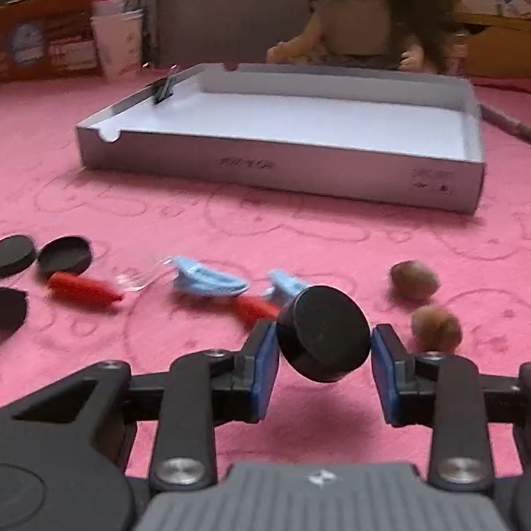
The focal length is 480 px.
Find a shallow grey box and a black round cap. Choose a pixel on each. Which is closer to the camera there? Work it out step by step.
Shallow grey box: pixel (278, 154), depth ≈ 30.9 cm
Black round cap: pixel (324, 342), depth ≈ 13.3 cm
Compare the depths: 13.3 < 30.9
Answer: black round cap
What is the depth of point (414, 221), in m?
0.291
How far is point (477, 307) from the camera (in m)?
0.222
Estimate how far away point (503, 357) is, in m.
0.193
